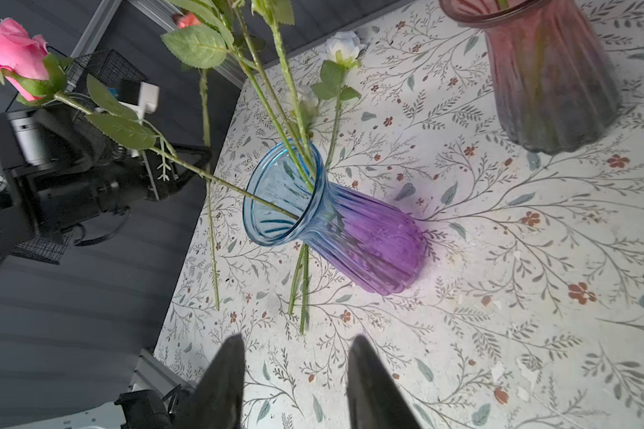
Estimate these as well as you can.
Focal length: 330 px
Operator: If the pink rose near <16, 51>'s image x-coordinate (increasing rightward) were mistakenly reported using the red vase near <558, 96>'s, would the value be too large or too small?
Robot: too large
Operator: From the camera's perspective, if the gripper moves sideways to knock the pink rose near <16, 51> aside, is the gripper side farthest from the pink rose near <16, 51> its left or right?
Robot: right
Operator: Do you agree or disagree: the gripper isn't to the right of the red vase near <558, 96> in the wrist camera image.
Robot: agree
